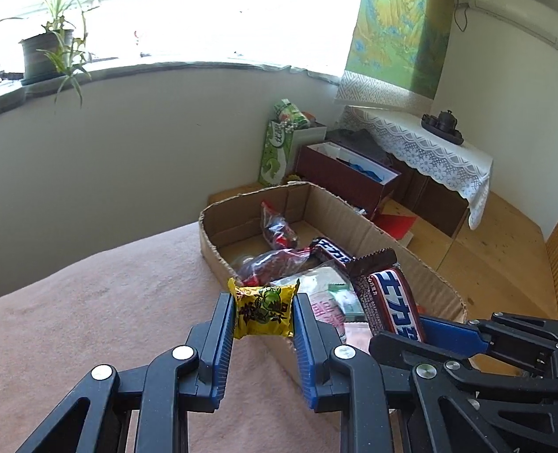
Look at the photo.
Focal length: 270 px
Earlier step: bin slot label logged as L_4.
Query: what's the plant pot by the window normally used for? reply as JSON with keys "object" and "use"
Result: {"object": "plant pot", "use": "holding soil and a growing plant"}
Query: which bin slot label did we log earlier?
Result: The bin slot label logged earlier was L_4.
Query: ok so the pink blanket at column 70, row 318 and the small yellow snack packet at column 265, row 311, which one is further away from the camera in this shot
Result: The pink blanket
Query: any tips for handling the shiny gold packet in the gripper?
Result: Keep the grip light so the packet doesn't get crushed or burst.
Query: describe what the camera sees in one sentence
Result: A black robot gripper holds a shiny gold packet in front of an open box of packaged items on a pinkish covered surface, with a window and a lace-covered table in the background.
